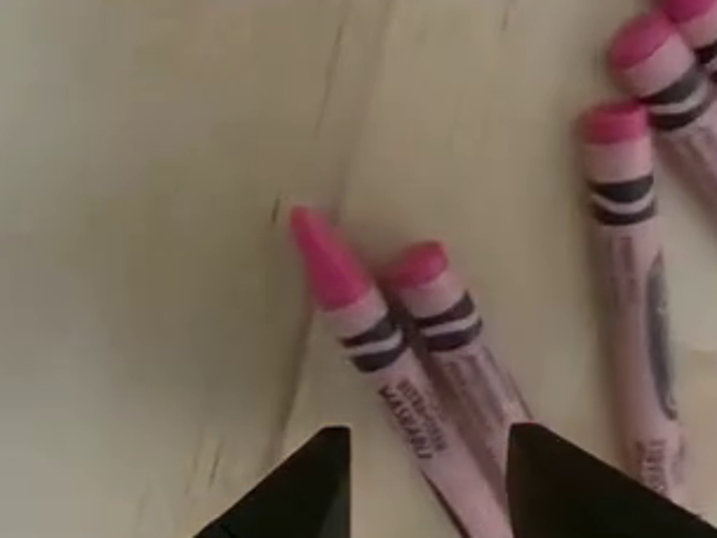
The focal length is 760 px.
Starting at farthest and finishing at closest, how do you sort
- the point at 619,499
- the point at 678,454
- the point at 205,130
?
the point at 678,454, the point at 205,130, the point at 619,499

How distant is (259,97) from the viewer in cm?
9.8

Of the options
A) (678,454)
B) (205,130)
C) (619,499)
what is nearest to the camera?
(619,499)

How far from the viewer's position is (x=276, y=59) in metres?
0.097

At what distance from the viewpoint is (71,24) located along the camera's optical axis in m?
0.092

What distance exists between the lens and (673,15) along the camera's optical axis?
0.101 meters

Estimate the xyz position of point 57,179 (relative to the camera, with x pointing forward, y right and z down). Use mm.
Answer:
(97, -38, -11)

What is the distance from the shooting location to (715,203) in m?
0.113

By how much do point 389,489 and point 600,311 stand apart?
0.142 ft

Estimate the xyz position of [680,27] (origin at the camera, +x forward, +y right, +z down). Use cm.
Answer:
(10.1, 4.2, -3.2)

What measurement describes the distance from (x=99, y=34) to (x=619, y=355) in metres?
0.086

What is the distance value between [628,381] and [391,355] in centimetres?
4.0

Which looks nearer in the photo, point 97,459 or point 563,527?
point 563,527

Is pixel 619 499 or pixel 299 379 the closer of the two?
pixel 619 499

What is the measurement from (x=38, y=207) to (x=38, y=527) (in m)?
0.048

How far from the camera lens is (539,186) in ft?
0.355

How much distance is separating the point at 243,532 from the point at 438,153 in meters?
0.057

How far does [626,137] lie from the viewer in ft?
0.342

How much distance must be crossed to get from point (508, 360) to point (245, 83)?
0.056 m

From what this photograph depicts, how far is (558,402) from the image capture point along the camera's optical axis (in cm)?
12.0

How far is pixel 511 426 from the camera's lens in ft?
0.352

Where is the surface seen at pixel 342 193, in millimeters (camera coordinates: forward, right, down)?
(103, -2, -10)

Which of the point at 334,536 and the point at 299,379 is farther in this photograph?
the point at 299,379
